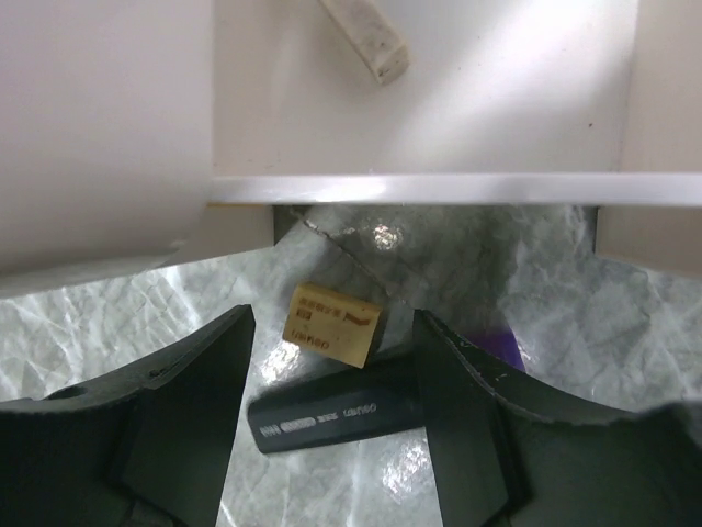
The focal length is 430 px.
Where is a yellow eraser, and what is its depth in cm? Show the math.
Pixel: (329, 325)
Opposite edges: (289, 309), (380, 340)
Apparent size = √((380 − 289)² + (340 − 309)²) = 96 px
Real size ≈ 3.6 cm
Depth = focal length × real size ÷ apparent size = 430 × 3.6 ÷ 96 = 16.1 cm
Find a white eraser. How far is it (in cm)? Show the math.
Pixel: (365, 40)
Opposite edges: (351, 45), (385, 19)
Apparent size = √((385 − 351)² + (45 − 19)²) = 43 px
Real size ≈ 1.2 cm
Depth = focal length × real size ÷ apparent size = 430 × 1.2 ÷ 43 = 12.0 cm
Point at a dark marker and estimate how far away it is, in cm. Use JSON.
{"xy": [335, 417], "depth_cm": 15.7}
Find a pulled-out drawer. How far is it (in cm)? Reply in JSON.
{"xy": [439, 189], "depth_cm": 8.1}
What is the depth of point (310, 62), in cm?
15.7
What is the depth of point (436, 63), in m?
0.149
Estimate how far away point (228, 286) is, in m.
0.175
